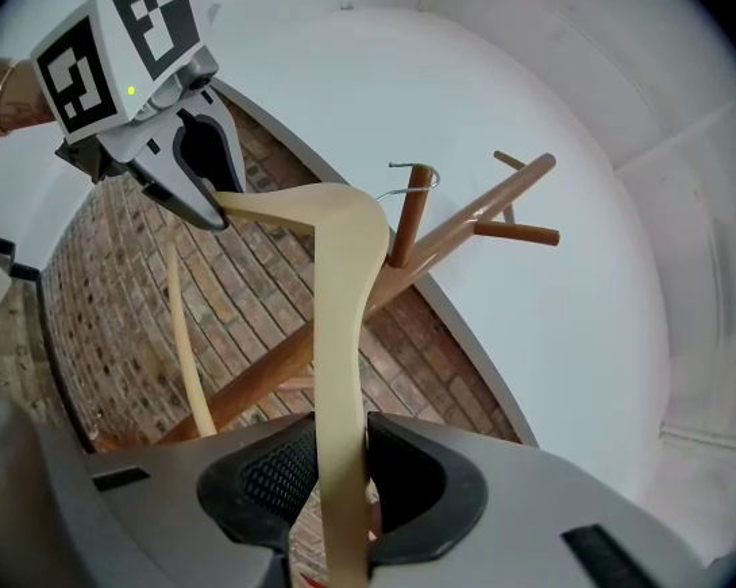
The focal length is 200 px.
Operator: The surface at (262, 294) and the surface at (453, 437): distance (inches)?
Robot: Around 19.9 in.
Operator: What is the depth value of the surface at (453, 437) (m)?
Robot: Somewhere near 0.068 m.
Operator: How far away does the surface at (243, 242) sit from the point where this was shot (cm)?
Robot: Its depth is about 48.5 cm.
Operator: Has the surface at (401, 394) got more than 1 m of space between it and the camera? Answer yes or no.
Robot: No
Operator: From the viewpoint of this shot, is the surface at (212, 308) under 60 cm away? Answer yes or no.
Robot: Yes
